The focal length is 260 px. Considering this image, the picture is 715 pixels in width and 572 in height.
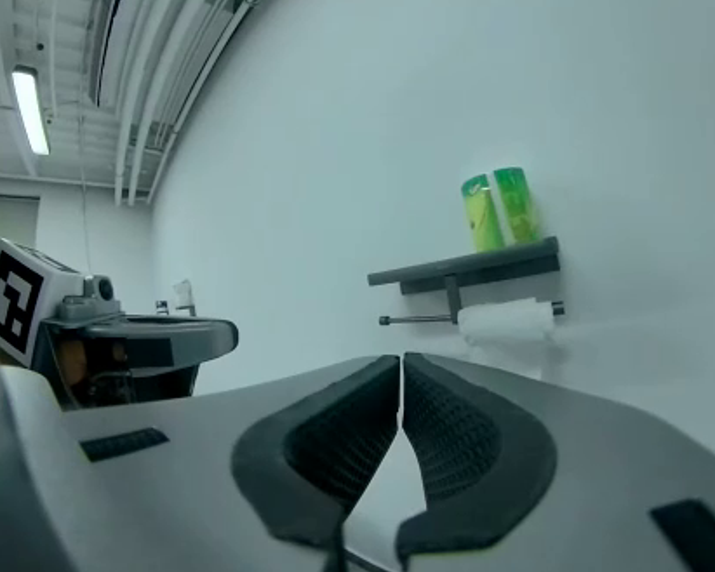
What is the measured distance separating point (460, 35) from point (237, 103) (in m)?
1.095

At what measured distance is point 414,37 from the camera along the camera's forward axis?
0.383 meters

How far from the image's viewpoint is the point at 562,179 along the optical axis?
278 millimetres

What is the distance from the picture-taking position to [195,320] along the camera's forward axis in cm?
20.4

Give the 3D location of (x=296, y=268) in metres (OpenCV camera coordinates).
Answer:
(-0.171, -0.046, 0.743)

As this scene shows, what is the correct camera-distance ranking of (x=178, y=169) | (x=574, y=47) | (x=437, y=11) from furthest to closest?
(x=178, y=169) → (x=437, y=11) → (x=574, y=47)

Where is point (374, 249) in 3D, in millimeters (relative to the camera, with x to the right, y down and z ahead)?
(35, -74, 536)

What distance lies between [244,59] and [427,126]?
1.216 metres

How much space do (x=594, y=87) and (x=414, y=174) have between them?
1.100 feet

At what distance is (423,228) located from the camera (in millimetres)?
450

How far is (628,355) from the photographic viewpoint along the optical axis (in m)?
0.255

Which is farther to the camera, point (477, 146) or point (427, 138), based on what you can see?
point (427, 138)

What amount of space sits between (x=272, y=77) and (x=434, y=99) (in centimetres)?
75.0

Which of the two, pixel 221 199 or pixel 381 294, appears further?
pixel 221 199

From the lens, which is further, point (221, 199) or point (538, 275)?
point (221, 199)

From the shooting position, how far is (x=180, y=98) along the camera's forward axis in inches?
61.47

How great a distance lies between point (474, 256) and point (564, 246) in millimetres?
145

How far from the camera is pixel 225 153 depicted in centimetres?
109.8

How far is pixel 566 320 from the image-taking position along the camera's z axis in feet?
1.025

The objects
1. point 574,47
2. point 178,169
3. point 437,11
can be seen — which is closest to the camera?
point 574,47

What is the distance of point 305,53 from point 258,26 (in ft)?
2.184

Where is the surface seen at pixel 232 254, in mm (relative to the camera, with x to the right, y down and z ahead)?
(-526, -115, 1074)

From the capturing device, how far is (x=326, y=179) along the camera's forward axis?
0.615 m
